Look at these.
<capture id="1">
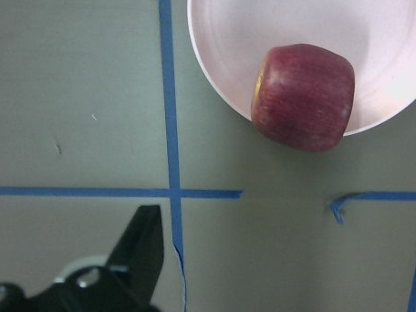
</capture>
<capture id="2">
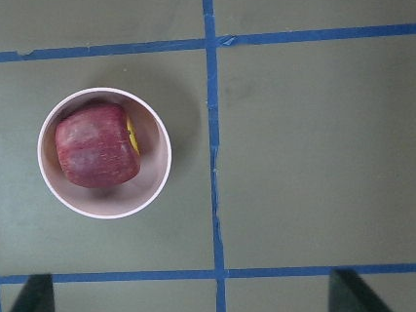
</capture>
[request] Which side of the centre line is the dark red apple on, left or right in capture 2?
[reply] Left.
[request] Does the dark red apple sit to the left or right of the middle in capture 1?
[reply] Right.
